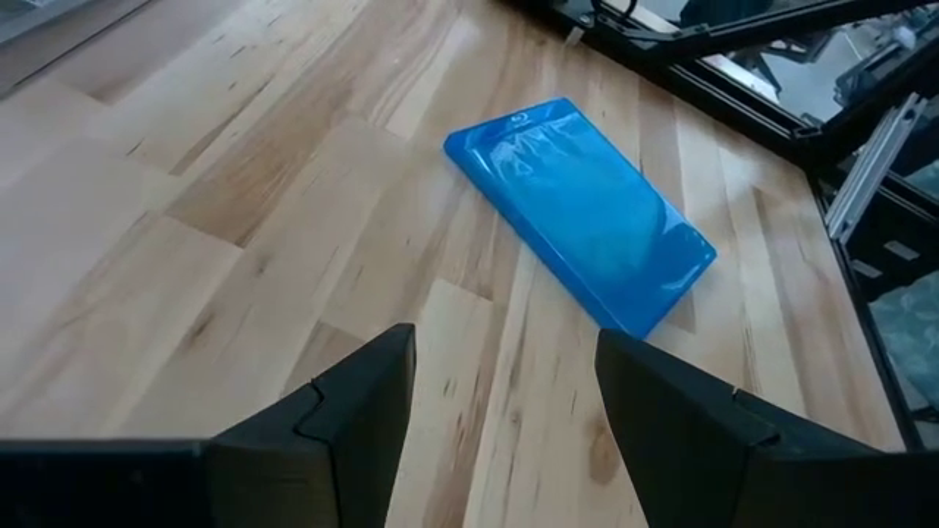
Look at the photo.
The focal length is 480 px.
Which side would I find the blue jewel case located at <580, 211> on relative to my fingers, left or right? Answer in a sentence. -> The blue jewel case located at <580, 211> lies to the gripper's right.
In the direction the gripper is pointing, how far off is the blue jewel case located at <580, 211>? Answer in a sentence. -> Measured along the approach axis, the fingertips are short of the blue jewel case located at <580, 211> by 21.5 cm.
